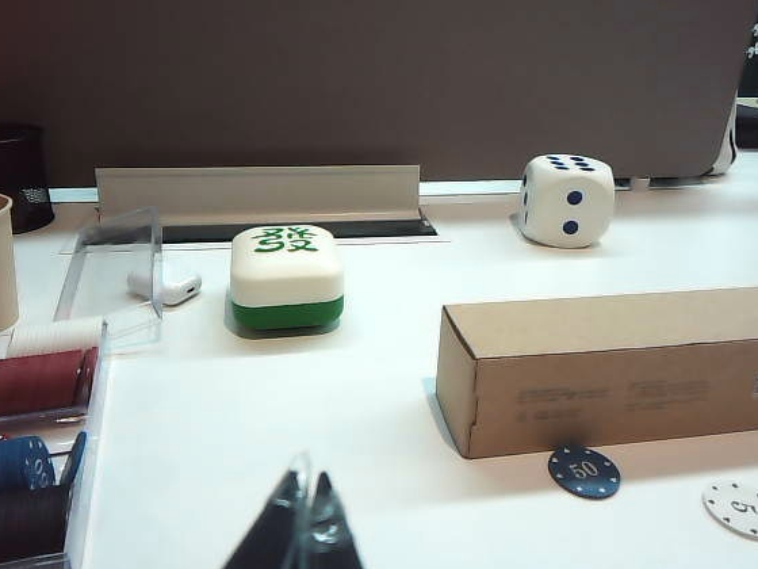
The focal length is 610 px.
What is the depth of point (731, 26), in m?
0.74
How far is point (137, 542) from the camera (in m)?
0.30
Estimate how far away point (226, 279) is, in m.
0.56
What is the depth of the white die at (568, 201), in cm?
61.0
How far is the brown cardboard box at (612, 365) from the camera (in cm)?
37.3
